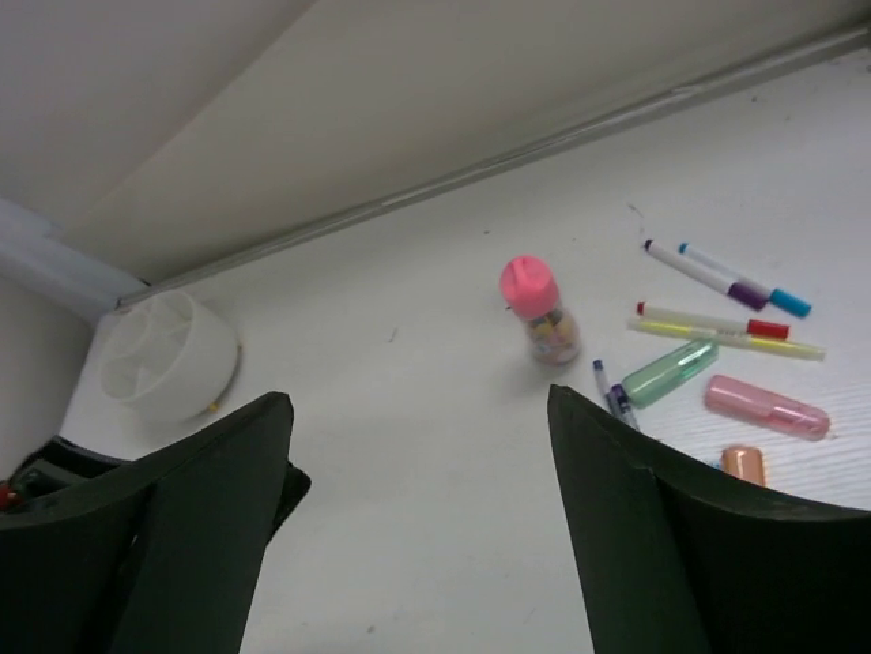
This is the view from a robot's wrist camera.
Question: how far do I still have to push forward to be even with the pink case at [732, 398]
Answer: 5.8 inches

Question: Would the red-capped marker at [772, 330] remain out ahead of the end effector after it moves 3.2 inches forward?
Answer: yes

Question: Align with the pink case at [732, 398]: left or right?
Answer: right

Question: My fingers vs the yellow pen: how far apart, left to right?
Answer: 10.0 inches to the right

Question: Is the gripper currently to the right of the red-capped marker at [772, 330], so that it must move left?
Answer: no

